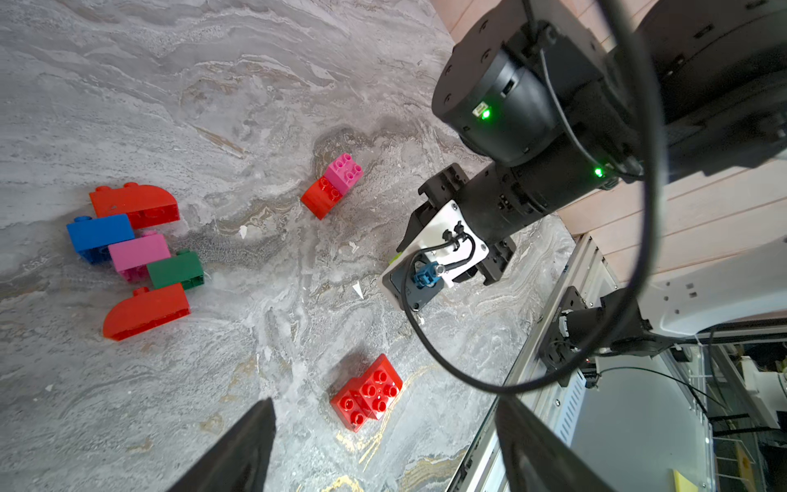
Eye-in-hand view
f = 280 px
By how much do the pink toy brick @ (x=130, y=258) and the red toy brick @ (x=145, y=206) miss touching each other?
0.5 inches.
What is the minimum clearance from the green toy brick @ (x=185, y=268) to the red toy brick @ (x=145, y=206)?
1.4 inches.
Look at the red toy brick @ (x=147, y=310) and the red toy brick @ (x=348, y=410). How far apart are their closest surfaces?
5.4 inches.
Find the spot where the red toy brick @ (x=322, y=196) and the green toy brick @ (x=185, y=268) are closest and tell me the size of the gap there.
4.6 inches.
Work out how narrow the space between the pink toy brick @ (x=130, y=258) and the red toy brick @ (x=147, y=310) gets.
0.5 inches.
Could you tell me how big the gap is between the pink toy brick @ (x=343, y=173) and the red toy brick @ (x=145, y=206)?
5.5 inches.
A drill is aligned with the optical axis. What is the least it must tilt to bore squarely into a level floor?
39 deg.
